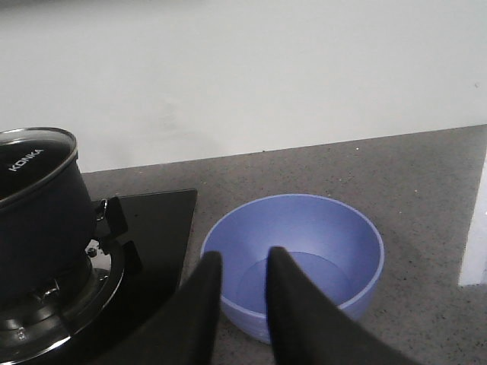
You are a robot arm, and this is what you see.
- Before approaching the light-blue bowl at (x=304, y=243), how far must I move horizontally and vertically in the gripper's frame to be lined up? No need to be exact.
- Right: 6 cm, down: 13 cm.
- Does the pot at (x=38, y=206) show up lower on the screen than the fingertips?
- No.
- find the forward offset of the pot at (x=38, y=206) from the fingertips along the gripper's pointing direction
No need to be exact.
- 17 cm.
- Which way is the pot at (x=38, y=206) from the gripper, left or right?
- Left.
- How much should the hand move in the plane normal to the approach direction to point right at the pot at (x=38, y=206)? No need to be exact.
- Left: 16 cm, down: 6 cm.
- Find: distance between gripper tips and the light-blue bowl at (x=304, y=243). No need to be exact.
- 27 cm.
